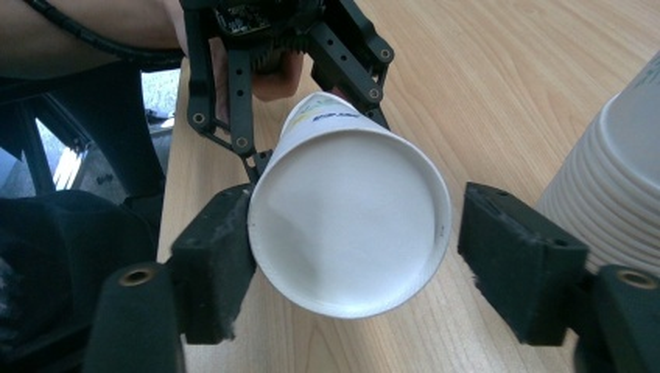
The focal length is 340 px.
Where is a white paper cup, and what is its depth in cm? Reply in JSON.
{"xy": [349, 218], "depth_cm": 8.6}
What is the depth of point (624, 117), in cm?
12.3
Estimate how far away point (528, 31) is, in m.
0.350
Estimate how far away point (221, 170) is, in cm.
27.9
